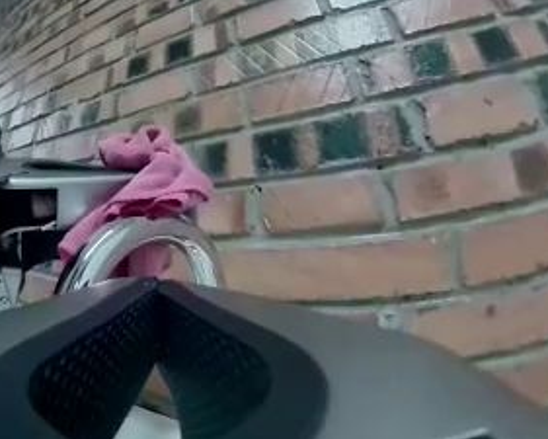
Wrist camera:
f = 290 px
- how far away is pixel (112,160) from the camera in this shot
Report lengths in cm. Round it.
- ~18 centimetres
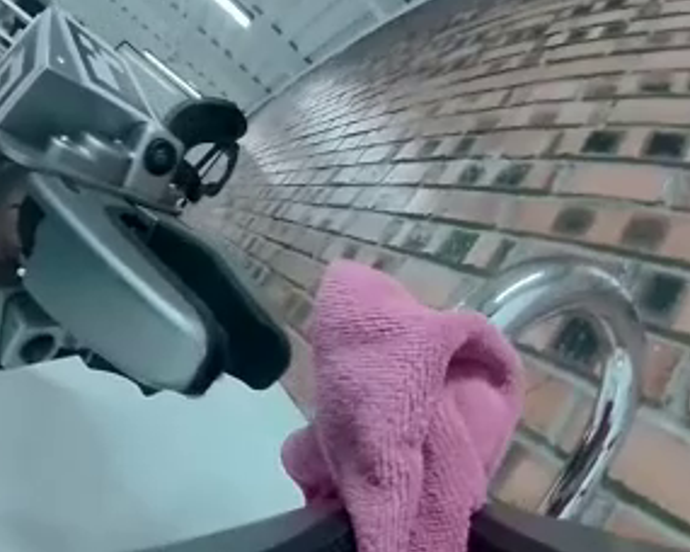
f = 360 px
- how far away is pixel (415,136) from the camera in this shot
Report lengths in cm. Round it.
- ~69 centimetres
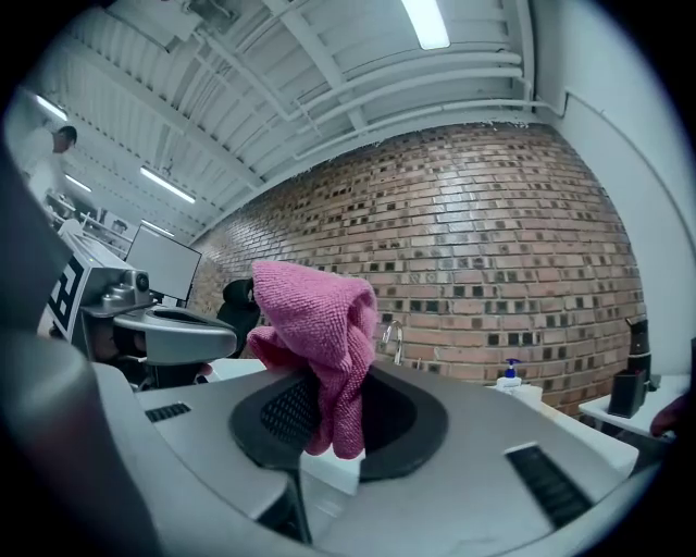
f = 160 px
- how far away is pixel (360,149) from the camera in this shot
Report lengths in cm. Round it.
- ~120 centimetres
